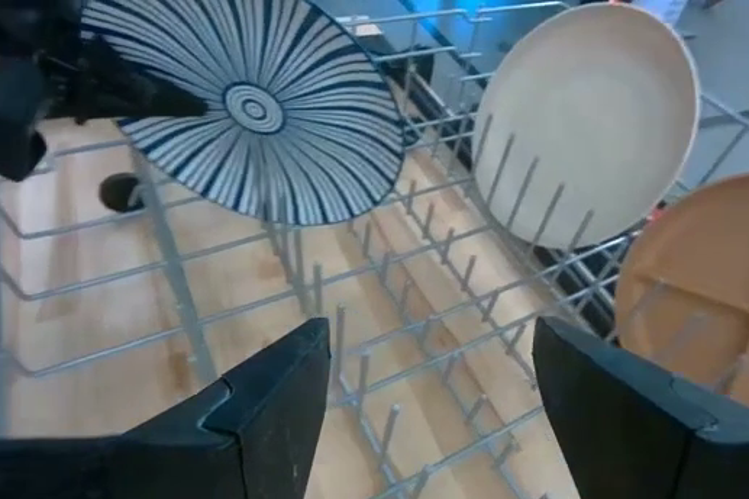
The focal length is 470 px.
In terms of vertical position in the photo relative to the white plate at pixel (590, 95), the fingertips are further down.
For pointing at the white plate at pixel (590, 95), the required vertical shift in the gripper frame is up.
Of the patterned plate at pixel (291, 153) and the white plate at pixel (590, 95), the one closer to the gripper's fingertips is the patterned plate.
